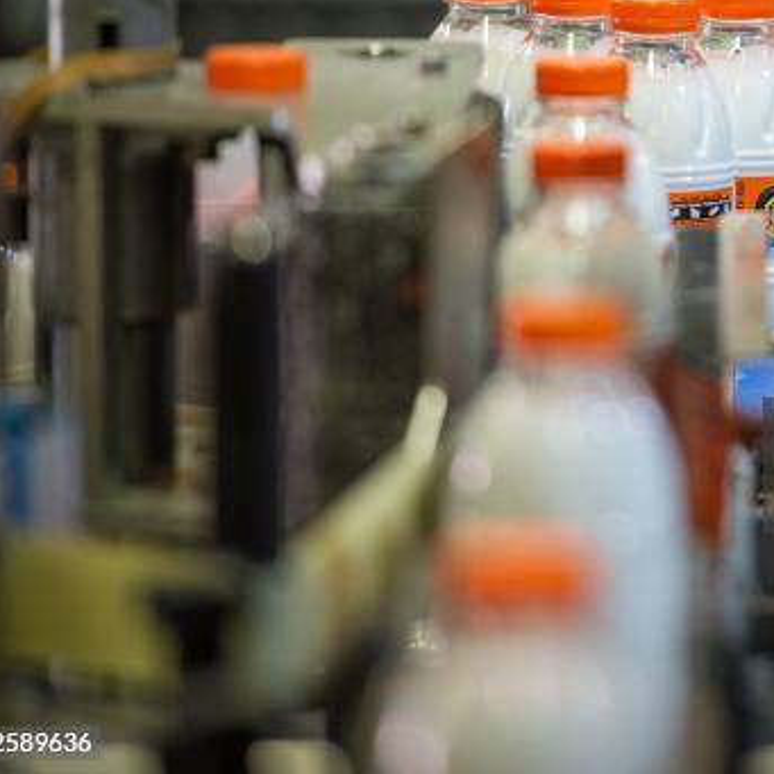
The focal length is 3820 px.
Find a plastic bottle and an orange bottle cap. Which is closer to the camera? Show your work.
Plastic bottle: pixel (766, 132), depth ≈ 168.3 cm
Orange bottle cap: pixel (516, 570), depth ≈ 105.9 cm
Depths: 105.9 < 168.3
Closer to the camera: orange bottle cap
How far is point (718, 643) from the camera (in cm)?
118.9
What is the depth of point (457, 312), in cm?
133.7
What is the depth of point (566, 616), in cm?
106.3
